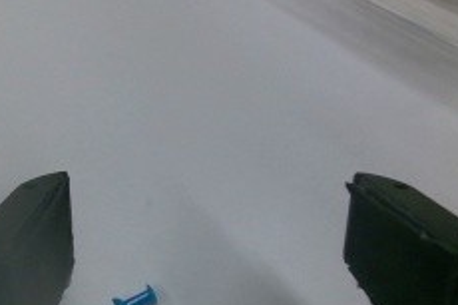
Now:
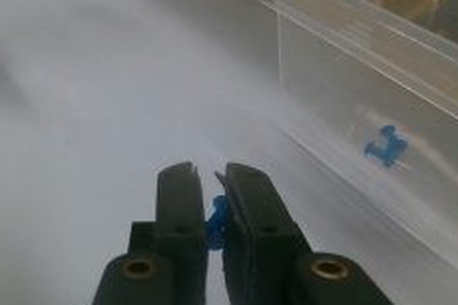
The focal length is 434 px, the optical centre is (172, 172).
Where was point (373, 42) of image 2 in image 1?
out of view
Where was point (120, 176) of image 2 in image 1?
[151, 20]
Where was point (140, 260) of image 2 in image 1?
on the gripper
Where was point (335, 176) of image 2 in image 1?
[390, 14]
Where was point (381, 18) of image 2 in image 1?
out of view
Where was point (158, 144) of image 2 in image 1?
out of view
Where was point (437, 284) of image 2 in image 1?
out of view
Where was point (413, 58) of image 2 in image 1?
out of view
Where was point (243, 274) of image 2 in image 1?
on the gripper
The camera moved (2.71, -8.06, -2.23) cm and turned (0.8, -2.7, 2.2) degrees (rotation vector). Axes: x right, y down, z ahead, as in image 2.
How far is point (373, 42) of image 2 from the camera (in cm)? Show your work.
Same point in image 1: out of view, so can't triangulate
Estimated depth ≈ 14.3 cm
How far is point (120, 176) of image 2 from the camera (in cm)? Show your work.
Same point in image 1: (151, 20)
Lens distortion: small
With the camera's turn undone = (151, 20) rotated by (-0.8, 2.7, -2.2) degrees = (166, 28)
Disparity in y = 28 − 176 = -148 px
Pixels from centre = 28 − 172 = -144 px
Depth = (focal length × move down − pixels from centre × move ahead) ÷ disparity = (434 × (-8.06) − (-144) × (-2.23)) ÷ (-148) = (-3498.04 − 321.12) ÷ (-148) = -3819.16 ÷ (-148) = 25.8 cm
